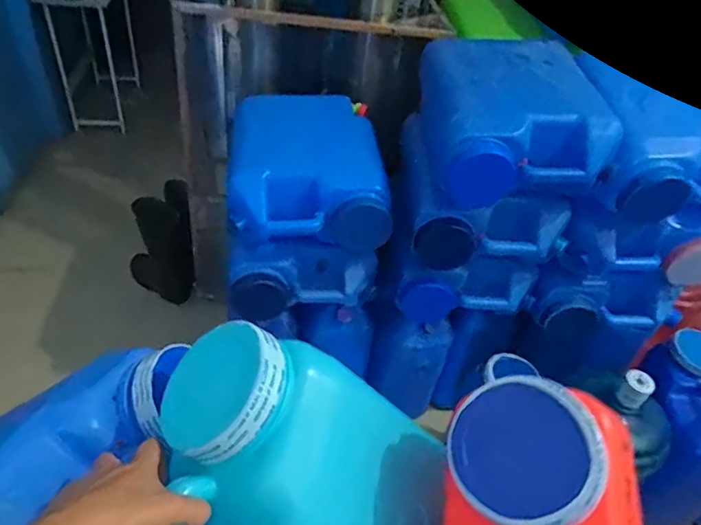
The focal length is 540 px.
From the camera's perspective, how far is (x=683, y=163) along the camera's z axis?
0.987 m

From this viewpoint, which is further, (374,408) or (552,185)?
(552,185)

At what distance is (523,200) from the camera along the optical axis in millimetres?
1065

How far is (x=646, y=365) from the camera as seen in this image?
1322mm

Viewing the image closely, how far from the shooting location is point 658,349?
1343mm

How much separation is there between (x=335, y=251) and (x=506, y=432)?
0.713 m

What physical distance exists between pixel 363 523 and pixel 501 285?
0.788m

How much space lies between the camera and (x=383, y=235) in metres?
1.104

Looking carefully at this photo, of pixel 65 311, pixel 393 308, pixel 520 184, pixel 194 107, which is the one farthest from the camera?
pixel 65 311

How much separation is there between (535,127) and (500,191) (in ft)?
0.413

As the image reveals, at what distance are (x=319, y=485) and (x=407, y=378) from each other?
35.42 inches

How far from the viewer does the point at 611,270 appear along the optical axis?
1.140 m

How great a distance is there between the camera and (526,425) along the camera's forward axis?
447mm

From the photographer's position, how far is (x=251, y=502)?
17.30 inches

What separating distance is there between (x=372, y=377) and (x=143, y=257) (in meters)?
0.909

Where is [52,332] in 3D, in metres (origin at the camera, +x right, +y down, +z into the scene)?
(-0.859, 0.201, 1.556)

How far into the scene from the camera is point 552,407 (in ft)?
1.453

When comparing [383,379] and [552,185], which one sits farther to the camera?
[383,379]

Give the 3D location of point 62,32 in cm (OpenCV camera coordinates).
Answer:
(-131.6, -105.2, 246.8)

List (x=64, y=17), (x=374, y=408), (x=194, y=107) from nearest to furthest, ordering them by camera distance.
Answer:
1. (x=374, y=408)
2. (x=194, y=107)
3. (x=64, y=17)

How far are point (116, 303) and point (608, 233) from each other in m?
1.301

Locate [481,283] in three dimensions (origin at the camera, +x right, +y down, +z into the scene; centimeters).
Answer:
(28.4, 4.5, 117.1)
